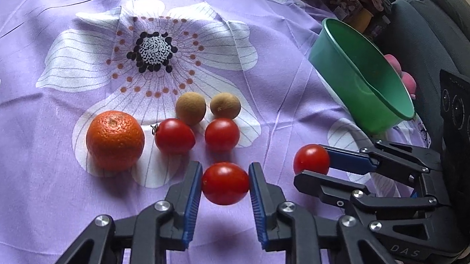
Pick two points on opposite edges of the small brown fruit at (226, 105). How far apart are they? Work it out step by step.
Real span ≈ 2.7 cm
Opposite edges: (210, 103), (240, 107)
Span in pixels = sqrt((240 - 210)^2 + (107 - 103)^2) = 30 px
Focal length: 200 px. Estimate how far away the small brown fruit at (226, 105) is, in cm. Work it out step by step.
Distance from the camera = focal length * real span / span in pixels = 200 * 2.7 / 30 = 18.0 cm
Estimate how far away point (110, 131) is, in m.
0.110
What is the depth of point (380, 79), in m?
0.303
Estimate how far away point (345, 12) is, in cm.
52.0
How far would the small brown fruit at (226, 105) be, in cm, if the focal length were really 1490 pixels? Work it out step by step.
Distance from the camera = focal length * real span / span in pixels = 1490 * 2.7 / 30 = 134.1 cm
